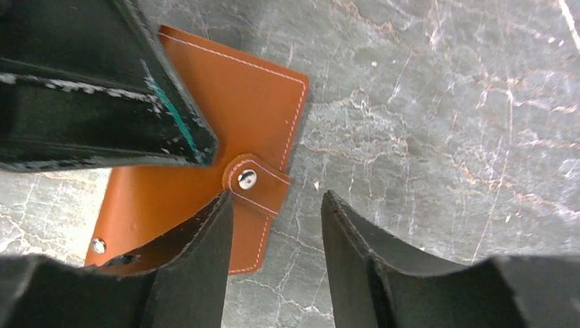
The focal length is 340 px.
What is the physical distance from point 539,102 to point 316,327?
18.7cm

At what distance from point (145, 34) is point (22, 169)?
0.050 meters

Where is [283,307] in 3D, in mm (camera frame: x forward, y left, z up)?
(182, 4, -77)

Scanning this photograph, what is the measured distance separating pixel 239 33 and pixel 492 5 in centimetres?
15.2

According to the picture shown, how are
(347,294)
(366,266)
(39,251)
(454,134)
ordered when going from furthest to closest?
(454,134) → (39,251) → (347,294) → (366,266)

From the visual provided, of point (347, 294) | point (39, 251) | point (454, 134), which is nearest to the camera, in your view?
point (347, 294)

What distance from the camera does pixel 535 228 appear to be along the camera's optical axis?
20.5 centimetres

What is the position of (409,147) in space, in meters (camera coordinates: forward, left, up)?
(0.192, -0.068, 0.010)

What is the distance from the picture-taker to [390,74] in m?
0.191

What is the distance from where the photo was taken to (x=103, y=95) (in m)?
0.099

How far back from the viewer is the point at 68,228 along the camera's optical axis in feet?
0.541

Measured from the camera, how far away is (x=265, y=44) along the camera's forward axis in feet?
0.590

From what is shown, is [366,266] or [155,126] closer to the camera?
[366,266]

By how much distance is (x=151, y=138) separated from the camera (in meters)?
0.116

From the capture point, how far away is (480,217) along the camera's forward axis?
19.9cm

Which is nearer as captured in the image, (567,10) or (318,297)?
(318,297)

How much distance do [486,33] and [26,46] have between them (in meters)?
0.223

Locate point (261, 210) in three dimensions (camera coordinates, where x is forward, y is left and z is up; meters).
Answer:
(0.164, 0.014, -0.022)

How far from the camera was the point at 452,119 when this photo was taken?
0.645 ft

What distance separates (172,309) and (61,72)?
0.071 m

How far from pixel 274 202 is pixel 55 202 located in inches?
4.32

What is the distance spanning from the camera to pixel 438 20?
0.195 m

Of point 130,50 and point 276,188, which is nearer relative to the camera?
point 130,50
